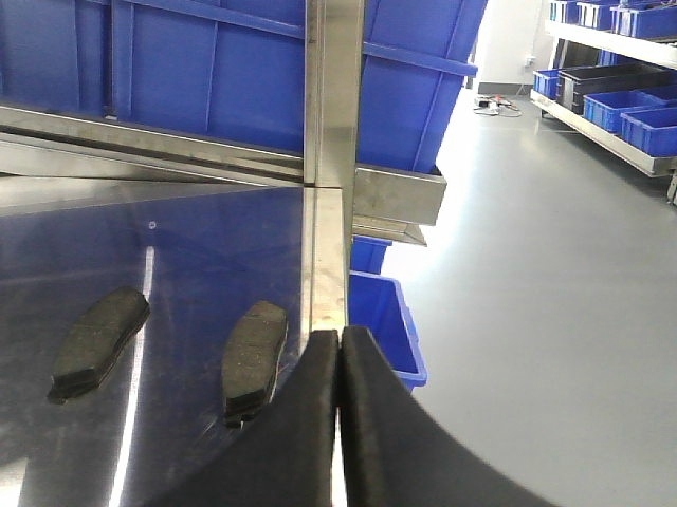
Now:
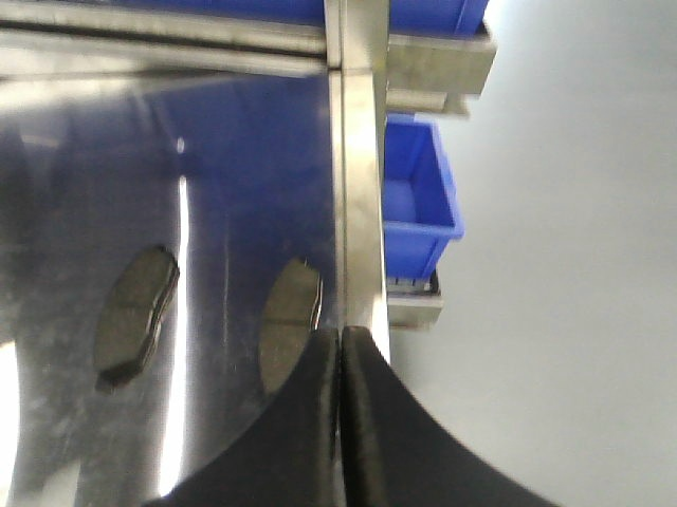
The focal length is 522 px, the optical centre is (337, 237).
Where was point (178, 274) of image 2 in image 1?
[148, 309]
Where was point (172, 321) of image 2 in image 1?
[136, 347]
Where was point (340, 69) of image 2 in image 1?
[314, 183]
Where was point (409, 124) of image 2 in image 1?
[375, 278]
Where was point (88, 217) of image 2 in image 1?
[67, 269]
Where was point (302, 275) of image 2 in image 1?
[269, 311]
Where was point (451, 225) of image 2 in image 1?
[414, 372]
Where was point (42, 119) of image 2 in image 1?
[38, 203]
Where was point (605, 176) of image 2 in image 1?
[563, 350]
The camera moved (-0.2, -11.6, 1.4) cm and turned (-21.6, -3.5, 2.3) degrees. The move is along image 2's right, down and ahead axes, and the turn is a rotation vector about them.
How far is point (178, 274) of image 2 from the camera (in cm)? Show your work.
Same point in image 1: (148, 309)
Lens distortion: small
Without the rotation = (148, 309) rotated by (21.6, 3.5, -2.3) degrees = (180, 117)
Disparity in y = 117 - 274 = -157 px
Pixels from centre = 117 - 237 = -120 px
Depth = (focal length * move down - pixels from centre * move ahead) / disparity = (522 * (-11.6) - (-120) * 1.4) / (-157) = (-6055.2 - (-168)) / (-157) = -5887.2 / (-157) = 37.5 cm
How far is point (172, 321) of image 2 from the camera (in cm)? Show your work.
Same point in image 1: (136, 347)
Lens distortion: small
Without the rotation = (136, 347) rotated by (21.6, 3.5, -2.3) degrees = (174, 155)
Disparity in y = 155 - 321 = -166 px
Pixels from centre = 155 - 237 = -82 px
Depth = (focal length * move down - pixels from centre * move ahead) / disparity = (522 * (-11.6) - (-82) * 1.4) / (-166) = (-6055.2 - (-114.8)) / (-166) = -5940.4 / (-166) = 35.8 cm
